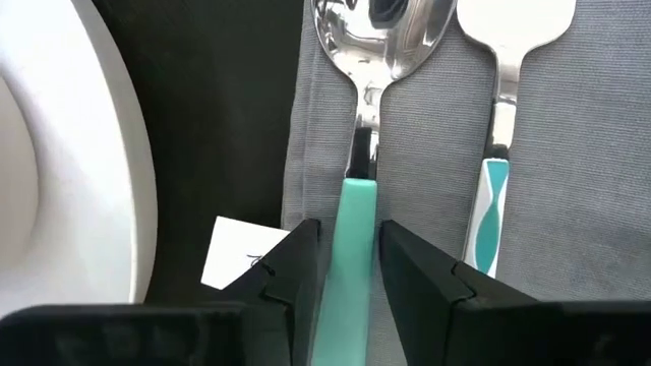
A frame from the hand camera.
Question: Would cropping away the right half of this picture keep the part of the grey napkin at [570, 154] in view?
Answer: no

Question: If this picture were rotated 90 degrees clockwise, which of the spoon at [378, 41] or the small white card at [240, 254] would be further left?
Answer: the small white card

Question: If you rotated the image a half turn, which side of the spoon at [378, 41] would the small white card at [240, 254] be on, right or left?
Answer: right

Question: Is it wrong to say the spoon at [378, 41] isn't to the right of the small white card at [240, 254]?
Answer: yes

